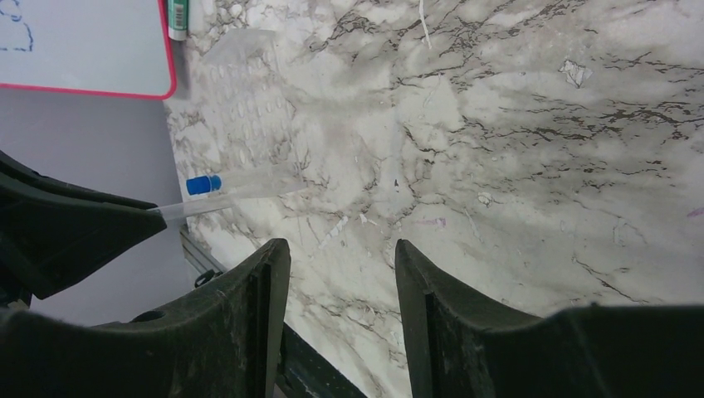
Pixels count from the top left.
The distance from the camera to the surface at (468, 34) is 169 mm.
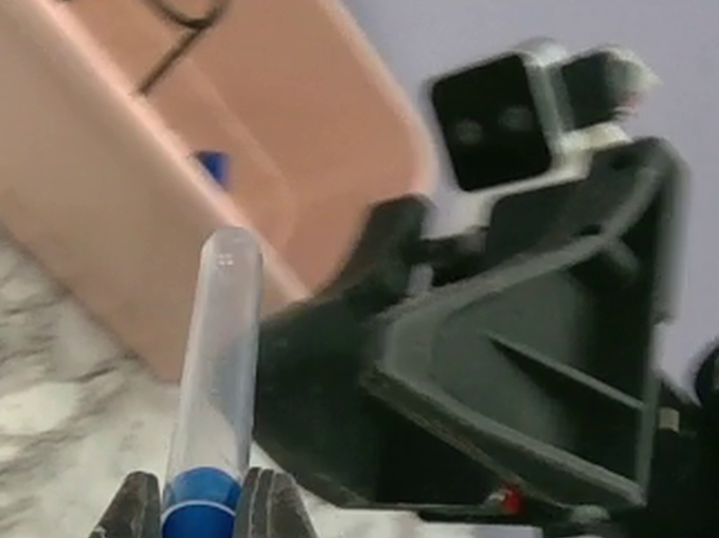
The distance from the camera to the surface at (404, 247) is 296 mm.
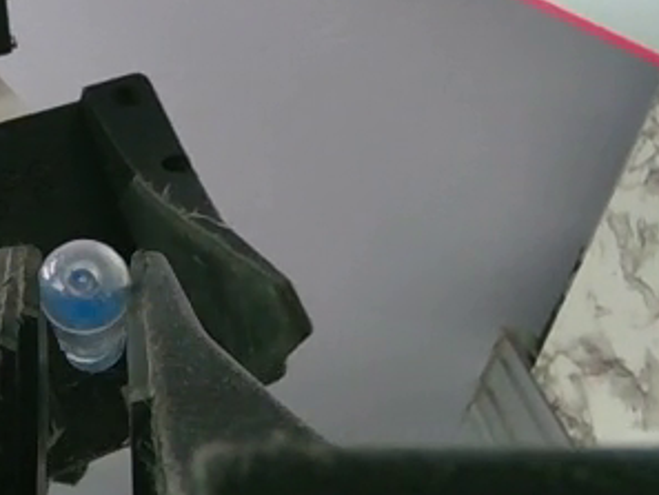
The distance from the camera to the surface at (402, 194) is 751 mm.
